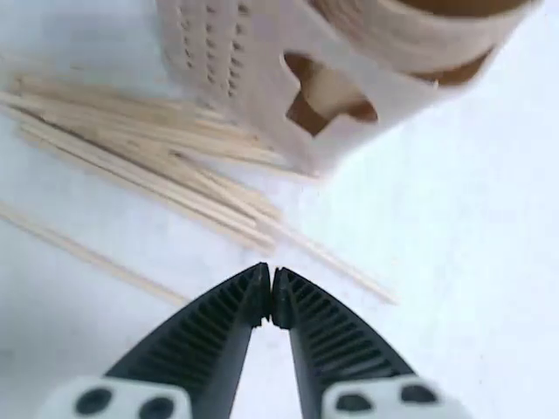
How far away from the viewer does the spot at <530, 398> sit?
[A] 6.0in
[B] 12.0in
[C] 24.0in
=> B
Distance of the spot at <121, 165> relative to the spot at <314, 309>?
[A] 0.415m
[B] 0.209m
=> B
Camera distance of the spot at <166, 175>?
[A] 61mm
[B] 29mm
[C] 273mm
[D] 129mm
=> C
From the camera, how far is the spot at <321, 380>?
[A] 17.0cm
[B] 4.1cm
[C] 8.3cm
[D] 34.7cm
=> C
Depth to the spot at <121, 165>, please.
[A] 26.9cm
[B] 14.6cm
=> A
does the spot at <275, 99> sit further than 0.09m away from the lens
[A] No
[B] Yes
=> B
